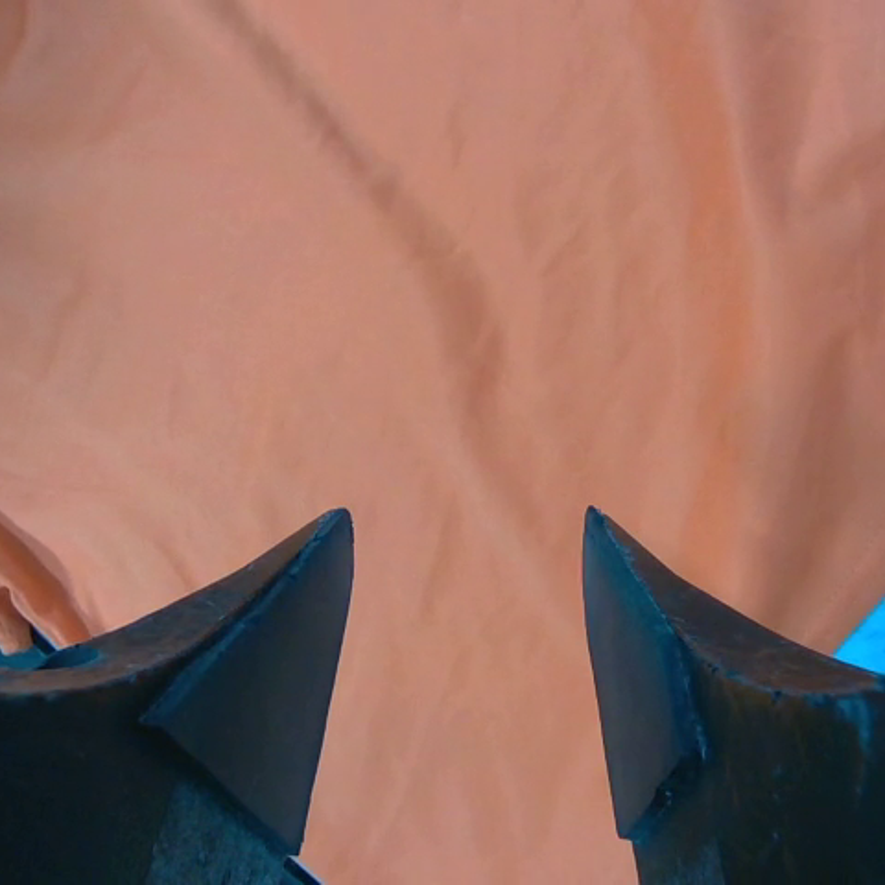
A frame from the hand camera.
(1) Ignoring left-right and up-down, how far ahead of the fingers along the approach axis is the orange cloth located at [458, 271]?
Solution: 6 in
